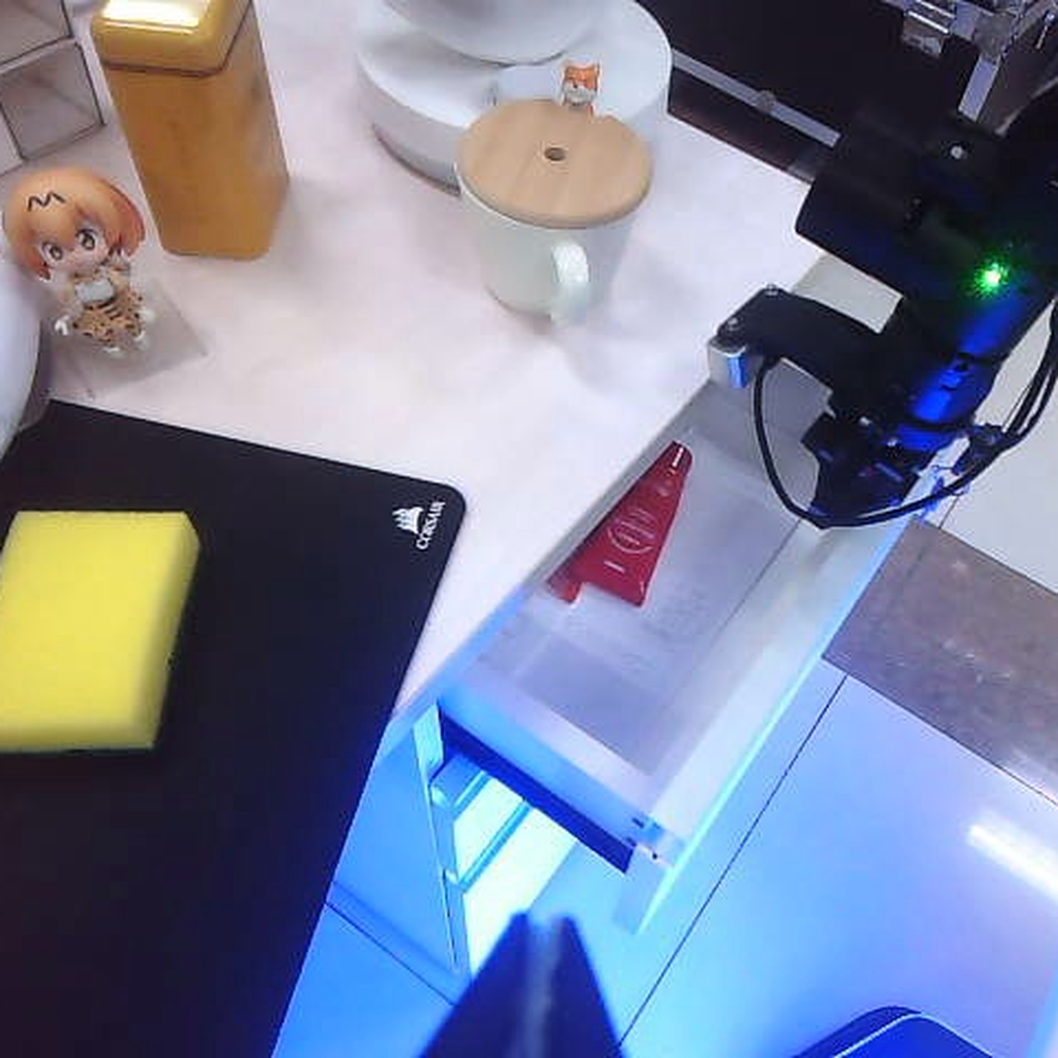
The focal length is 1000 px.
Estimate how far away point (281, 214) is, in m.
0.60
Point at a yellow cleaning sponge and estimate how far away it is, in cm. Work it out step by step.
Position in the image: (71, 629)
Edge pixels: (45, 752), (100, 512)
Span in the image = √((100 - 45)² + (752 - 512)²) = 246 px
Actual span ≈ 10.2 cm
Depth = focal length × actual span / span in the image = 1000 × 10.2 / 246 = 41.5 cm
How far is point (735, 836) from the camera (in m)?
1.17
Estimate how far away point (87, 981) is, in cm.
35.6
